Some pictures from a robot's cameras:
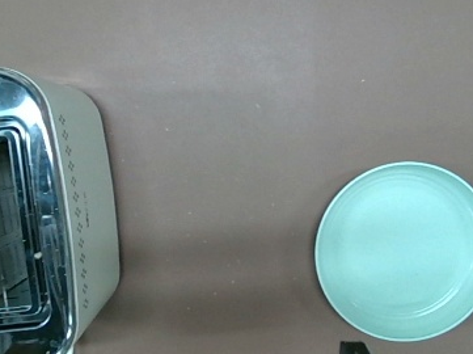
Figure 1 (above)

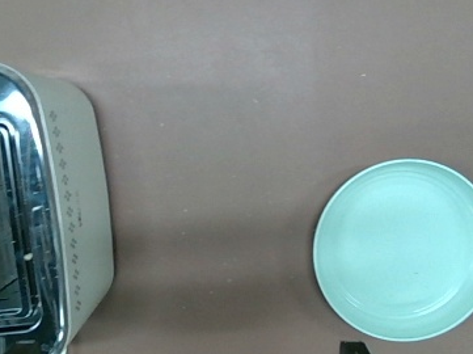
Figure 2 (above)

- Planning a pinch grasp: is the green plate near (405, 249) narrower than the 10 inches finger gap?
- yes
